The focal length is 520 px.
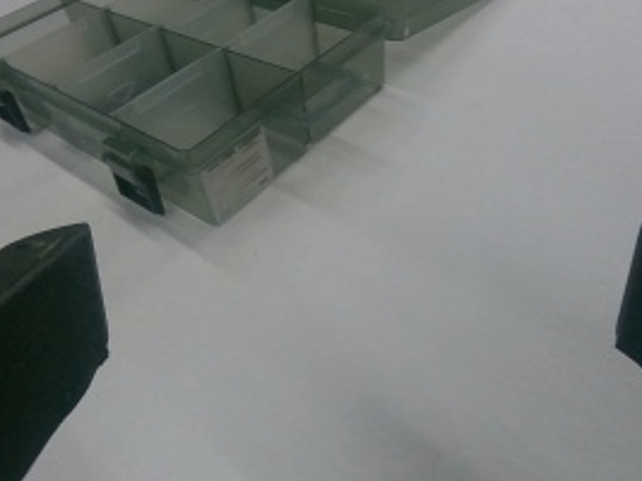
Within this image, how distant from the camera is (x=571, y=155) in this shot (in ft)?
0.740

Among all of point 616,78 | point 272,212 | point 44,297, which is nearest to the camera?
point 44,297

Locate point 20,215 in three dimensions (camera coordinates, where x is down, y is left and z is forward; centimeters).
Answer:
(-1.2, 14.0, 24.3)

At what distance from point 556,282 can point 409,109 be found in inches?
4.74

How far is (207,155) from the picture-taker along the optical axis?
0.643 feet

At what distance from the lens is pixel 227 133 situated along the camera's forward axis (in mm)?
200

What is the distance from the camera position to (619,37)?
0.284m

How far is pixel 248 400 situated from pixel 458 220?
107 mm

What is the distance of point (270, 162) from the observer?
0.229 m

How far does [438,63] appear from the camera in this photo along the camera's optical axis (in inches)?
11.36

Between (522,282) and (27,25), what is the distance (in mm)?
302

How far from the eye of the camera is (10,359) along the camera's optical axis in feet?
0.215

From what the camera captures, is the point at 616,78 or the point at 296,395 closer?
the point at 296,395

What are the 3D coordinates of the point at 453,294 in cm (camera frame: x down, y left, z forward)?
(1.9, -4.7, 18.4)

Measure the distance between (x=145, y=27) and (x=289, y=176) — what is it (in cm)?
11.8

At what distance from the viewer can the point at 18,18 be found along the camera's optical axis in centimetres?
30.0

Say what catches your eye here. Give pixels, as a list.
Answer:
- box [174, 75]

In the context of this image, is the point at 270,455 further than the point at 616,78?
No
